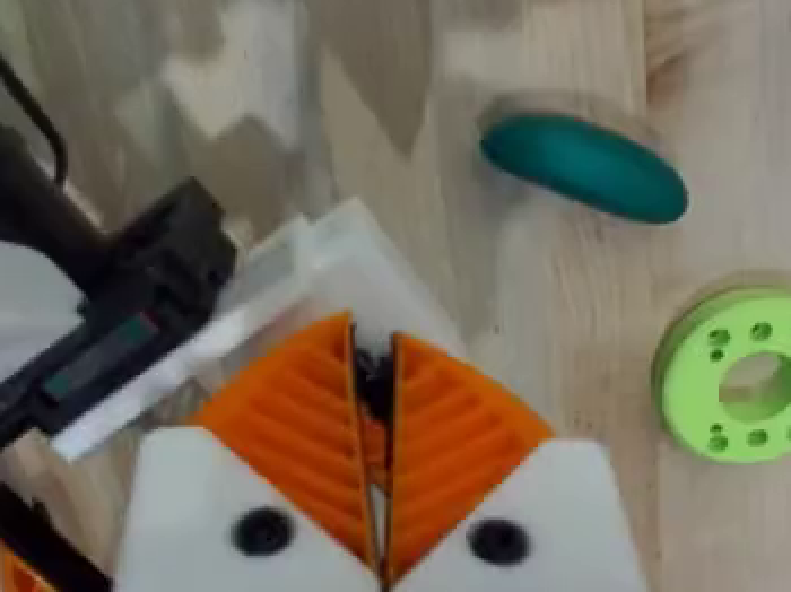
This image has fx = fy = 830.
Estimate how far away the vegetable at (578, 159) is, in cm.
34.4
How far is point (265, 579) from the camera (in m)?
0.128
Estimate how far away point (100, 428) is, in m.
0.186
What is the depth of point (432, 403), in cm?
17.1
